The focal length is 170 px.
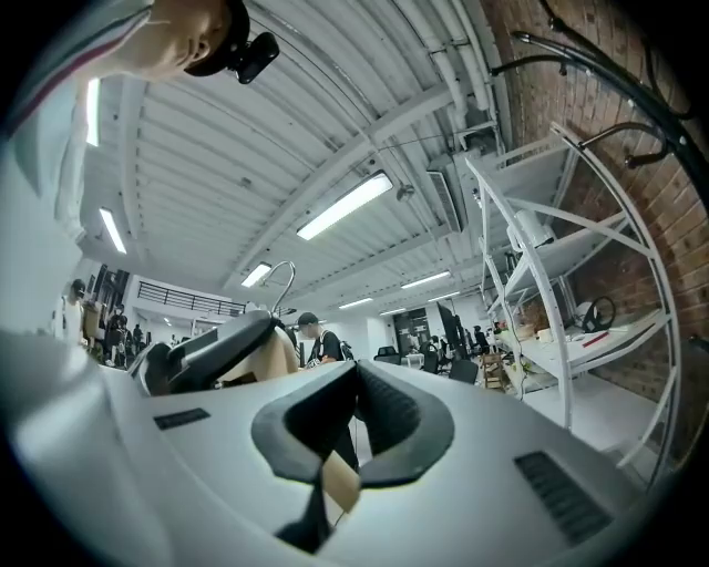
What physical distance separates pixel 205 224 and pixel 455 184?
336.8cm

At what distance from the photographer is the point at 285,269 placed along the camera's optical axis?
3435 millimetres

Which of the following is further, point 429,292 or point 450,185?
point 429,292

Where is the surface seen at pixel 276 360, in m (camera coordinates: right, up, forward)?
(-0.070, -0.071, 0.134)

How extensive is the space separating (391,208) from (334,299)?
9.919ft

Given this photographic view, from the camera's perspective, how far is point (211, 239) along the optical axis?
2.283m

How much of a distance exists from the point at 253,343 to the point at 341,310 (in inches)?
181.48

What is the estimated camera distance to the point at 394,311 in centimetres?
421.3

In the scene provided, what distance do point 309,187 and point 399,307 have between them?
3.474 metres

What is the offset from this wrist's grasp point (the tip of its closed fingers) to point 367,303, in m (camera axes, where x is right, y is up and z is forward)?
(0.339, -0.558, 4.422)

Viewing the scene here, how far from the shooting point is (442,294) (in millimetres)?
3819

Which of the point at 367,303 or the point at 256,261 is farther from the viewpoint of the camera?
the point at 367,303

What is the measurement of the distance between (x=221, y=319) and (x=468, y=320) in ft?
20.729

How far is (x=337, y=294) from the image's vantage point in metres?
4.416

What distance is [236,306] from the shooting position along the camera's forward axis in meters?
4.075

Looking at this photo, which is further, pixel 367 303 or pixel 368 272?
pixel 367 303

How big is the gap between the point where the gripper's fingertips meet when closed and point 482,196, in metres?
1.090

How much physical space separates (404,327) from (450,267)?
193.1 cm

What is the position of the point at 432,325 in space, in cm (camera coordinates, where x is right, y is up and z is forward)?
(194.4, -109.1, 391.9)

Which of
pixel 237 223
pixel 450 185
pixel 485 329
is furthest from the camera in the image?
pixel 485 329

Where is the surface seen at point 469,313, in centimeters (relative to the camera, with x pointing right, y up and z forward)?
(293.3, -83.3, 379.4)

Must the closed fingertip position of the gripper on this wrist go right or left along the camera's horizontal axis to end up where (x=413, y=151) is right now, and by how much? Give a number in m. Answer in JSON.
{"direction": "right", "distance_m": 0.615}

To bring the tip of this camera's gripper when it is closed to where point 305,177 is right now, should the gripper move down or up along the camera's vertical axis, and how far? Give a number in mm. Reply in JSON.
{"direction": "up", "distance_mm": 1207}

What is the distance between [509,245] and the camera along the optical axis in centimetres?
121.1

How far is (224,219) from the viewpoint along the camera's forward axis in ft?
6.472

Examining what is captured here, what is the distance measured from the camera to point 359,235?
108.10 inches

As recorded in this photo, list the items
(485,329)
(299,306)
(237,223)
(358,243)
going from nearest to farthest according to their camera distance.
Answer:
(237,223) → (358,243) → (485,329) → (299,306)
